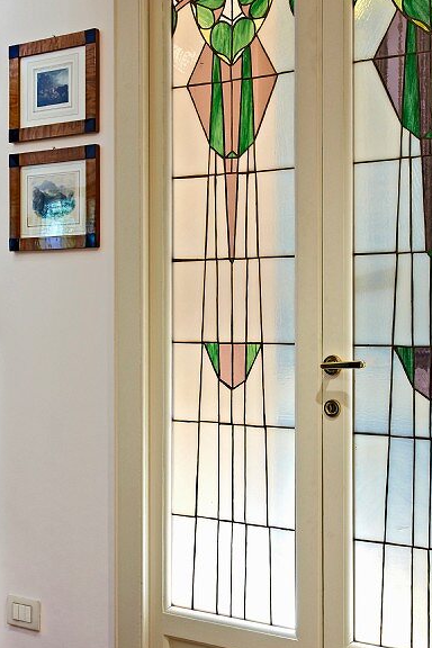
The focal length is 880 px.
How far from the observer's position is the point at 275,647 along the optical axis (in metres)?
2.32

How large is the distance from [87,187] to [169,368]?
60cm

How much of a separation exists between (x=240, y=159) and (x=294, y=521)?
3.23ft

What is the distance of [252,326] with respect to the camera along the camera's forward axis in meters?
2.41

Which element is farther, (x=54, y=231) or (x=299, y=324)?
(x=54, y=231)

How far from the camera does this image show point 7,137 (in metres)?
2.81

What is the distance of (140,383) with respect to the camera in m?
2.52

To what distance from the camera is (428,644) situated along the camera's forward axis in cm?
214

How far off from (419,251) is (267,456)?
676 mm

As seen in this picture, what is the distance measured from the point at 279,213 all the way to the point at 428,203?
15.9 inches

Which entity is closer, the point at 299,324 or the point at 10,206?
the point at 299,324

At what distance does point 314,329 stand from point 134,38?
0.99 m

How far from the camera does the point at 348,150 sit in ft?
7.34

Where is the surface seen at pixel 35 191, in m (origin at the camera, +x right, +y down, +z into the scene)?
(-0.56, -0.41, 2.75)

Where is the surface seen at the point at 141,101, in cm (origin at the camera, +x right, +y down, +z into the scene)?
(-21, -63, 253)

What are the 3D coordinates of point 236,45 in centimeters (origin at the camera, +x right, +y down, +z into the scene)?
(6, -76, 243)

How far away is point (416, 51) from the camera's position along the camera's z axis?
2165mm

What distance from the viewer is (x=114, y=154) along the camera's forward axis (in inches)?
102

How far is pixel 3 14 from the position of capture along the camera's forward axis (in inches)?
111

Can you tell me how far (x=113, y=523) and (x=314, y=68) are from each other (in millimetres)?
1402
